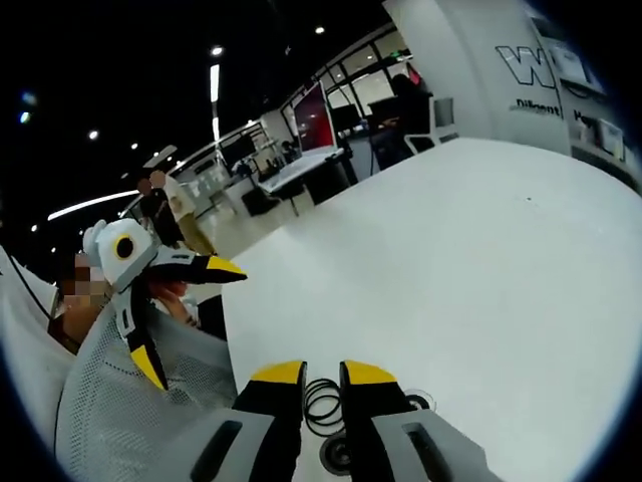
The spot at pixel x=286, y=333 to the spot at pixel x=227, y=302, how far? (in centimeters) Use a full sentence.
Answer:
Between the spot at pixel x=286, y=333 and the spot at pixel x=227, y=302, the distance is 17.9 cm.
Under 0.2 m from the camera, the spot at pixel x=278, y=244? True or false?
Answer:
false
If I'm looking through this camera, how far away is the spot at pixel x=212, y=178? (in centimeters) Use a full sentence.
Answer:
The spot at pixel x=212, y=178 appears at a camera distance of 422.2 cm.
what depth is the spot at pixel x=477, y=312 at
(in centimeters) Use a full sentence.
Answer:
In camera coordinates, the spot at pixel x=477, y=312 has a depth of 18.0 cm.
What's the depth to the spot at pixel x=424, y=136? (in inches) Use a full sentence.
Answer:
Along the camera's viewing axis, the spot at pixel x=424, y=136 is 54.0 in out.
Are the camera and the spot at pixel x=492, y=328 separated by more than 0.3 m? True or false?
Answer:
false
